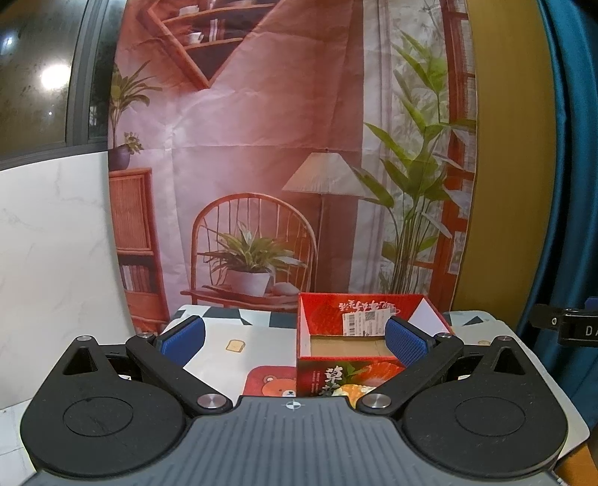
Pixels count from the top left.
How far back from the lens is pixel (370, 341)? Measure in cm. 63.5 centimeters
I want to know how far pixel (308, 338) is from the camera. Measure in cm. 61.5 centimeters
Calculate the distance from pixel (136, 53) to pixel (249, 89). Measure in cm. 46.0 centimeters
Roughly how far is pixel (325, 305) from pixel (370, 341) in the actual scene? Measure in cm. 14.8 centimeters
Work out how far pixel (249, 89) is from the camera's viewpoint. Measure in cm. 69.9 centimeters
Depth of pixel (136, 53) from the viewer? Measure in cm. 65.3 centimeters
Where along the depth axis is pixel (176, 69), counting from the camera? Measure in cm. 67.9 centimeters
Give me the range from the camera to pixel (357, 319). Measure in cm. 62.8 centimeters
